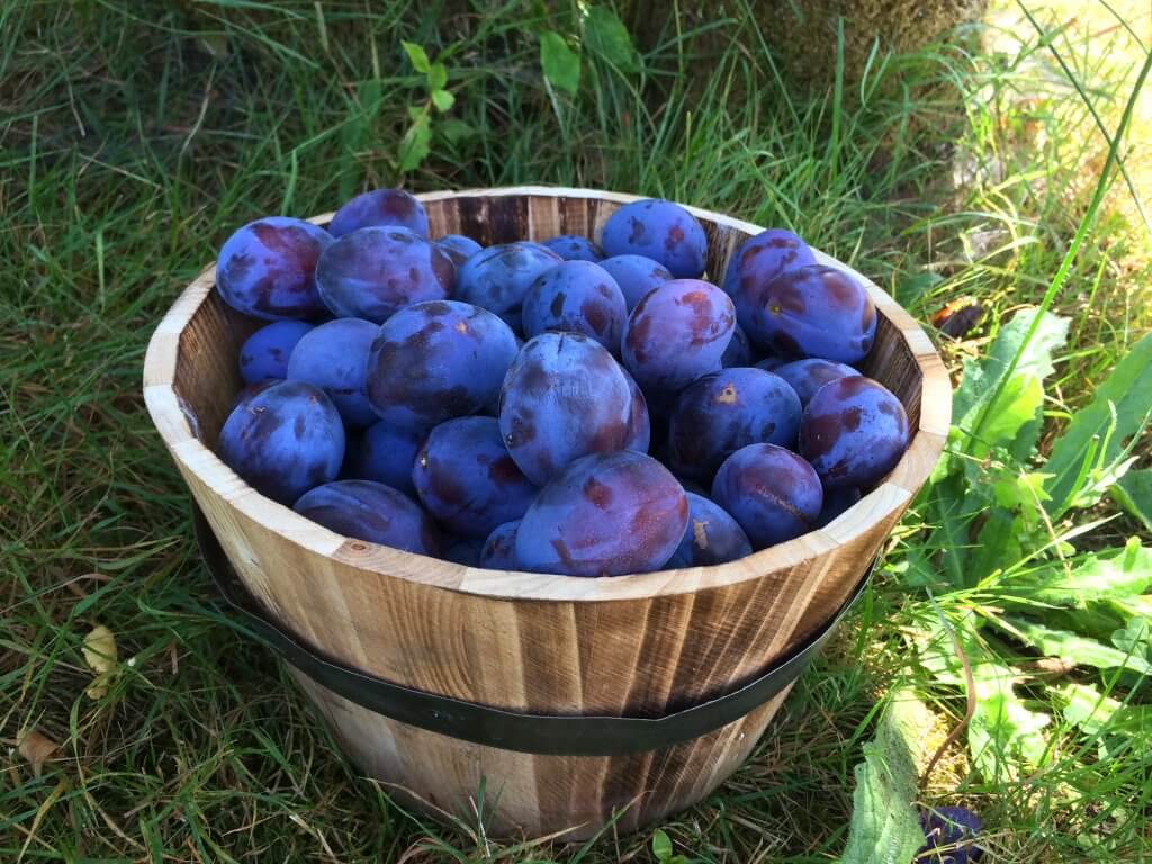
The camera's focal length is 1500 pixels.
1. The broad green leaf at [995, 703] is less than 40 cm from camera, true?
No
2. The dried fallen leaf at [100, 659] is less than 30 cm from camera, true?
No
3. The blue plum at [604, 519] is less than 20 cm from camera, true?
No
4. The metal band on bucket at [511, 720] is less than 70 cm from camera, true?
Yes
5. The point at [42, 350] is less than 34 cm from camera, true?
No
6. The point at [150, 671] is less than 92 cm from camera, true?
Yes
